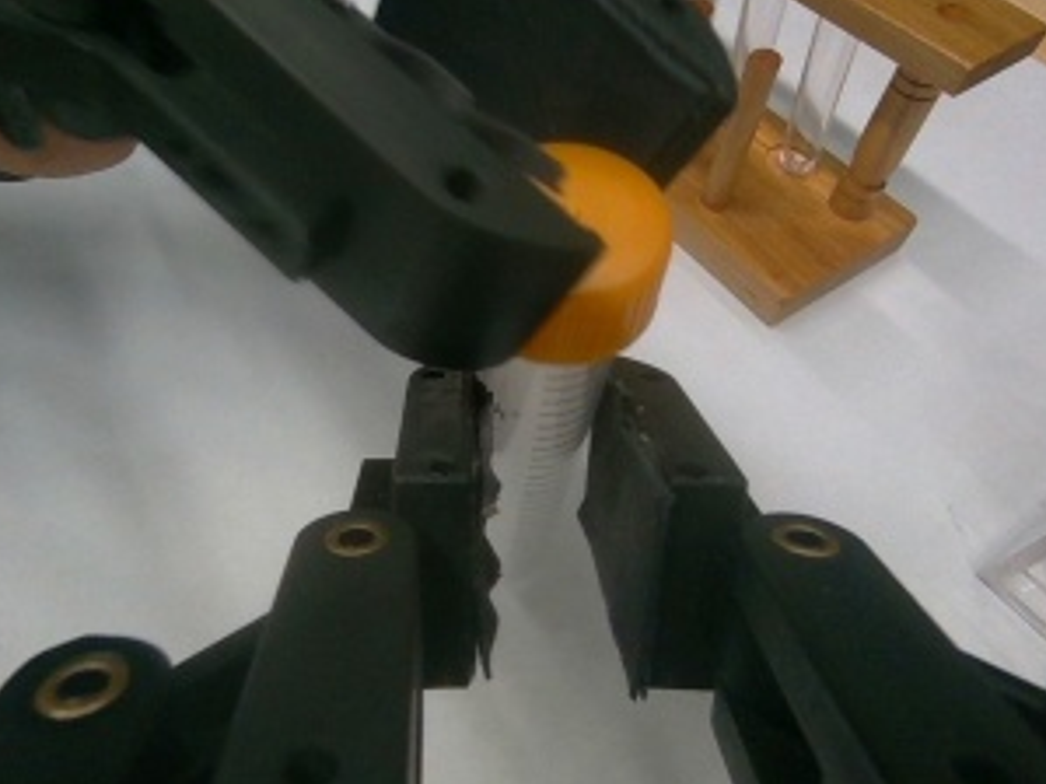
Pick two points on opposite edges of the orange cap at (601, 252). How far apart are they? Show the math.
Actual size ≈ 2.2 cm
Edges: (589, 361), (613, 156)
Size in the image = √((613 - 589)² + (361 - 156)²) = 206 px
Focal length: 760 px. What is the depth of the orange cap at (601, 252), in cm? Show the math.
Distance from the camera = focal length · actual size / size in the image = 760 · 2.2 / 206 = 8.1 cm
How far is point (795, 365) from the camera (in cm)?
24.5
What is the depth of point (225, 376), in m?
0.240
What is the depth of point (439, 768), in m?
0.178
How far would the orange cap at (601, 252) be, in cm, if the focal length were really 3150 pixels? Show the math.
Distance from the camera = focal length · actual size / size in the image = 3150 · 2.2 / 206 = 33.6 cm
